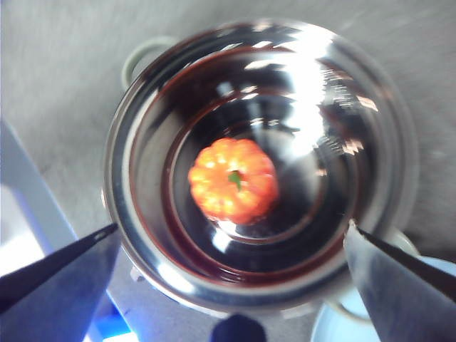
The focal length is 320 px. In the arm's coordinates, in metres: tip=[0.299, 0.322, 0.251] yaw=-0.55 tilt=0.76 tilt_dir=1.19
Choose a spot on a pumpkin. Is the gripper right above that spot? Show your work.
Pumpkin: pixel (234, 181)
Going straight down, the gripper lands at: (263, 271)
Offset right in the image ≈ -0.019 m
Offset up in the image ≈ 0.067 m
Image right, in the arm's axes = (cos(yaw), sin(yaw)) = (cos(-0.55), sin(-0.55)) = (0.853, -0.523)
Image up, in the arm's axes = (-sin(yaw), cos(yaw)) = (0.523, 0.853)
Move = offset right · image right + offset up · image up = -0.019 · (0.853, -0.523) + 0.067 · (0.523, 0.853) = (0.019, 0.067) m
Target = tip + move = (0.299, 0.322) + (0.019, 0.067) = (0.318, 0.389) m
Length of the move = √(0.019² + 0.067²) = 0.070 m
Lined up (within 0.02 m)? 0.070 ≥ 0.02, so no
